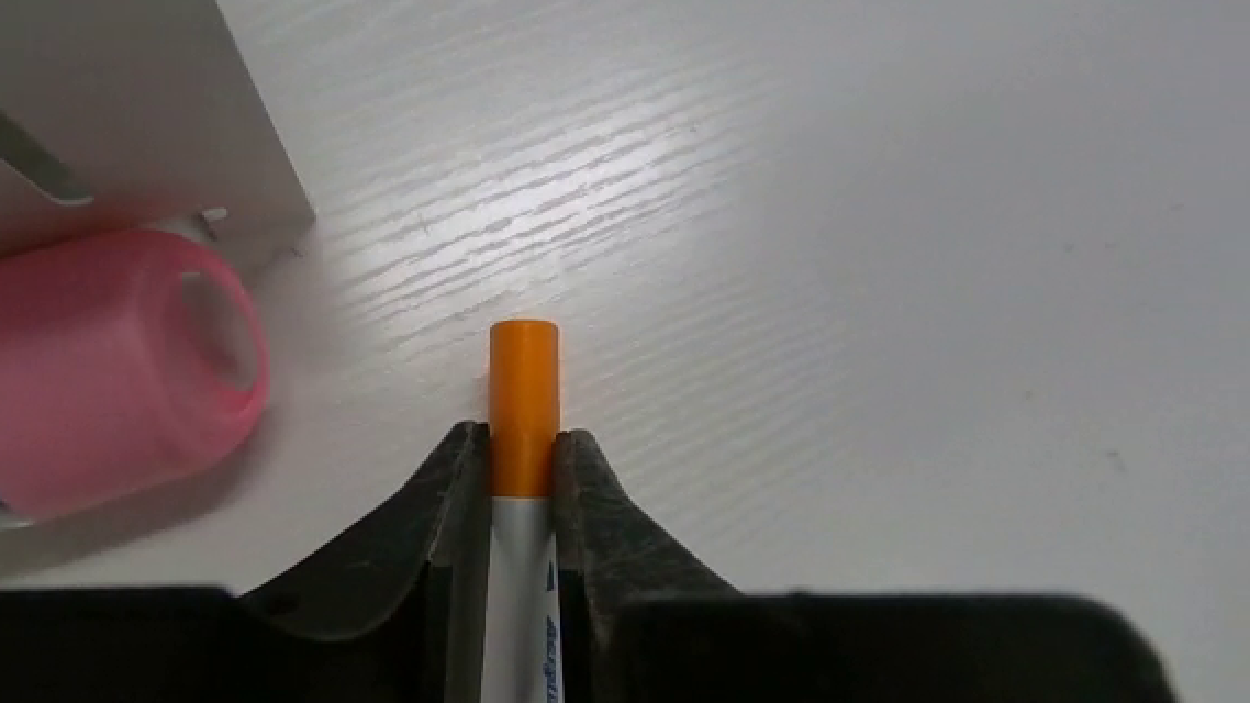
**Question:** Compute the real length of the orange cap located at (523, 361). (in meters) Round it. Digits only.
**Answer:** 0.03

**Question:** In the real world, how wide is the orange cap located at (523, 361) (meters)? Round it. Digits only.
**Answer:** 0.01

